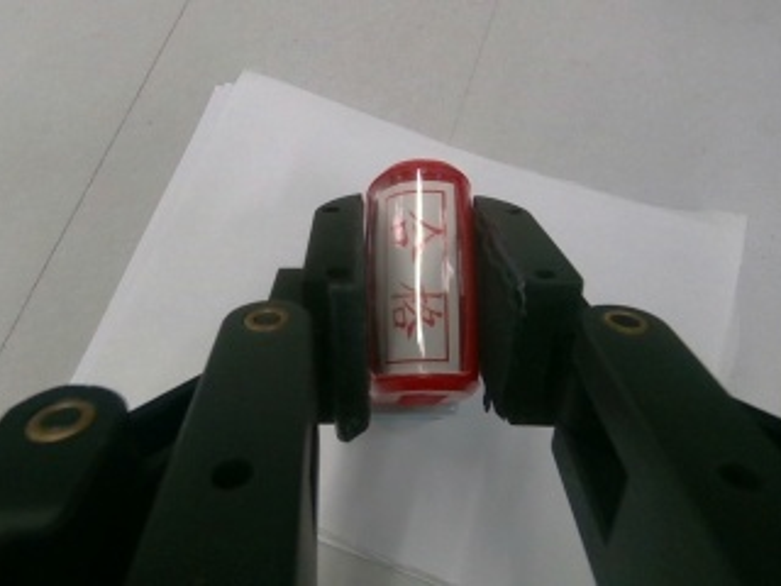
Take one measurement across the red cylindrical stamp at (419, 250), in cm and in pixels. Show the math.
Physical size ≈ 4.9 cm
Opposite edges: (415, 159), (426, 406)
Size in pixels = √((426 − 415)² + (406 − 159)²) = 247 px
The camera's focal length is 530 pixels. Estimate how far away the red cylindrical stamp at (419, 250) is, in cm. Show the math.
Depth = focal length × physical size / size in pixels = 530 × 4.9 / 247 = 10.5 cm
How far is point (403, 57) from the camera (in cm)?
16.1
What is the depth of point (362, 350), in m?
0.09
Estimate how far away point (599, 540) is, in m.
0.07
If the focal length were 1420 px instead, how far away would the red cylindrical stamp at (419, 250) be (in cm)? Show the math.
Depth = focal length × physical size / size in pixels = 1420 × 4.9 / 247 = 28.2 cm
